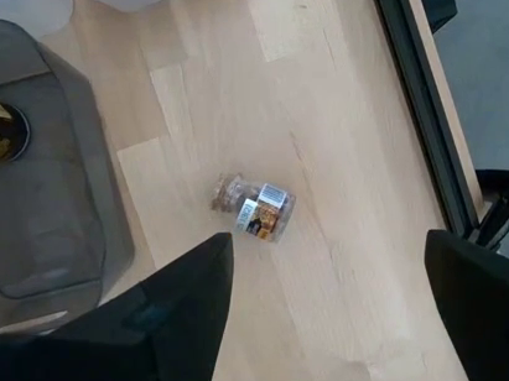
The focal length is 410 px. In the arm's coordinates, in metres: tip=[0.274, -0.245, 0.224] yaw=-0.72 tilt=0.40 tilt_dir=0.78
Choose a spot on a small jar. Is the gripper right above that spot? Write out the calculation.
Small jar: pixel (260, 203)
Where the gripper would land: (292, 219)
Offset right in the picture ≈ -0.023 m
Offset up in the picture ≈ 0.013 m
Picture right, in the arm's axes = (cos(yaw), sin(yaw)) = (cos(-0.72), sin(-0.72)) = (0.752, -0.659)
Picture up, in the arm's axes = (-sin(yaw), cos(yaw)) = (0.659, 0.752)
Move = offset right × picture right + offset up × picture up = -0.023 × (0.752, -0.659) + 0.013 × (0.659, 0.752) = (-0.009, 0.025) m
New position = tip + move = (0.274, -0.245) + (-0.009, 0.025) = (0.265, -0.220) m
Length of the move = √((-0.009)² + 0.025²) = 0.027 m
Lined up (within 0.02 m)? 0.027 ≥ 0.02, so no
